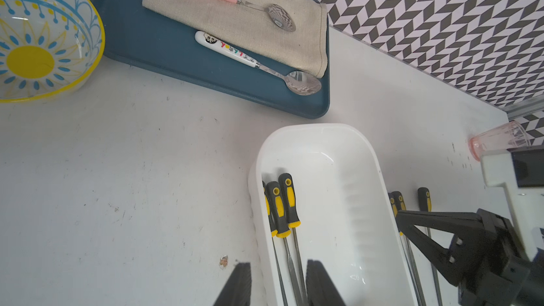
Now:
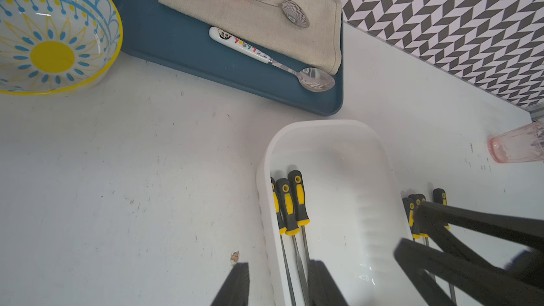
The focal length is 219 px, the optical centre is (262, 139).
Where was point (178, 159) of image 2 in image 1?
[164, 165]
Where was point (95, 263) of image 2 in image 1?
[77, 276]
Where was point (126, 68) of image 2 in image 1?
[109, 73]
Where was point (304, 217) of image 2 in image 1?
[295, 219]
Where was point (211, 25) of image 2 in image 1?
[197, 29]
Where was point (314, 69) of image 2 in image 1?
[301, 72]
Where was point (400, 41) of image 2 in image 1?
[384, 44]
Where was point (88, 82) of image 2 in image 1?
[70, 87]
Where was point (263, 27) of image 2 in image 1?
[250, 31]
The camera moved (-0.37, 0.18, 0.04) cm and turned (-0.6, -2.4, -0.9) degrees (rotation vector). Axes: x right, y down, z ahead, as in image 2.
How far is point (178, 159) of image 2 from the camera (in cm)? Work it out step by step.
Same point in image 1: (164, 165)
Lens distortion: small
With the camera's turn undone = (164, 165) rotated by (0.6, 2.4, 0.9) degrees = (175, 161)
Parallax in x = 175 - 178 = -3 px, too small to triangulate
Depth: about 25.0 cm
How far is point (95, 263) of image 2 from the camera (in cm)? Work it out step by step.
Same point in image 1: (77, 276)
Lens distortion: small, but non-square pixels can throw off triangulation
Depth: about 20.1 cm
